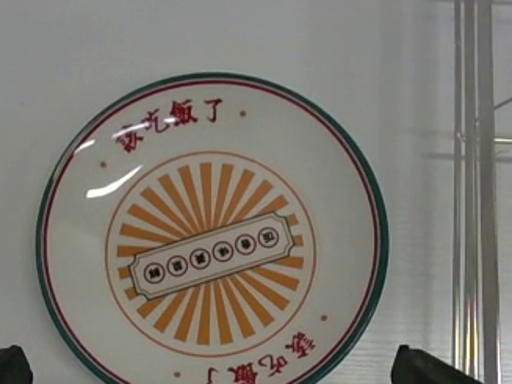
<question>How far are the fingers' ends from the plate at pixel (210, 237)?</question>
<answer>223 millimeters.</answer>
